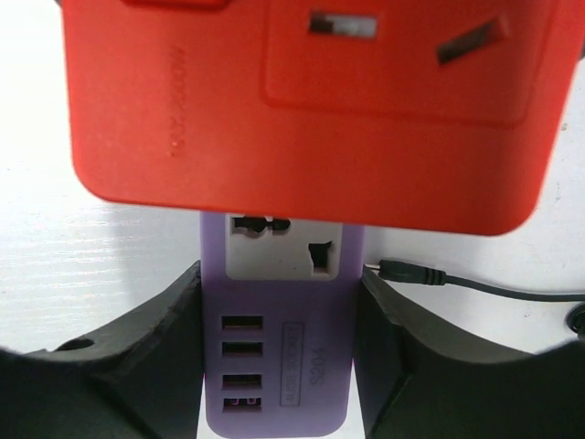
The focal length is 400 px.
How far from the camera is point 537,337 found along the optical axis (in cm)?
18.4

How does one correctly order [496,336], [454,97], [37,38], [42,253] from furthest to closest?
[496,336] > [42,253] > [37,38] > [454,97]

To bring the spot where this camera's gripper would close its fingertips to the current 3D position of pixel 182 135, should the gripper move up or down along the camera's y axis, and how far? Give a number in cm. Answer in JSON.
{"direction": "up", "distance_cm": 3.2}

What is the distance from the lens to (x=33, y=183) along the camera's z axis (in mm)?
130

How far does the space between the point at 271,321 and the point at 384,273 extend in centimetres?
5.6

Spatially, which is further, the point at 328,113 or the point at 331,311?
the point at 331,311

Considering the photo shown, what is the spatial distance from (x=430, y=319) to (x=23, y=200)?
13.3 cm

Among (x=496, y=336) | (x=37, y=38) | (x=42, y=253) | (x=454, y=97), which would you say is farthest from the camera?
(x=496, y=336)

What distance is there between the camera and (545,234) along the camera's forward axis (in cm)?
16.6

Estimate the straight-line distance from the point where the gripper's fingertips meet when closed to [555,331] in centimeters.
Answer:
13.5

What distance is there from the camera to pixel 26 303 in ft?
0.469

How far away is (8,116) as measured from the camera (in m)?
0.122

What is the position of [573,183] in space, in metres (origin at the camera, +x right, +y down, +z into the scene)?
(0.113, -0.015, 0.160)

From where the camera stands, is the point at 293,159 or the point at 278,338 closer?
the point at 293,159

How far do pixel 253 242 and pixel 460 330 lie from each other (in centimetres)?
5.8

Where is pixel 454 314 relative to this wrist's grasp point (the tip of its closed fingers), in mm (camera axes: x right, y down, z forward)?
(75, 22, 23)

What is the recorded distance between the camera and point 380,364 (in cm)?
9.8

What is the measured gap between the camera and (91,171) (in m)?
0.063

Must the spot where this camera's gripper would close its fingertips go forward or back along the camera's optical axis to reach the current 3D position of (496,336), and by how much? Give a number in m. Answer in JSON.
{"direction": "forward", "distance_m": 0.031}

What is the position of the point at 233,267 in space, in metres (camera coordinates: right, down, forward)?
(-0.017, 0.014, 0.115)

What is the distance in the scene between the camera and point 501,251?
165mm

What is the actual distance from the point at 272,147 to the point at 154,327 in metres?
0.048

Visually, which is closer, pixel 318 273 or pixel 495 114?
pixel 495 114

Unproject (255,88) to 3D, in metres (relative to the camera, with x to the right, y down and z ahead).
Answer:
(-0.006, -0.020, 0.061)

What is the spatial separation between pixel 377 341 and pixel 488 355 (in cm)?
4.1

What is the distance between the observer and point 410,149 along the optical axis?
6.4 centimetres

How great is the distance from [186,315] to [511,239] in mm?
134
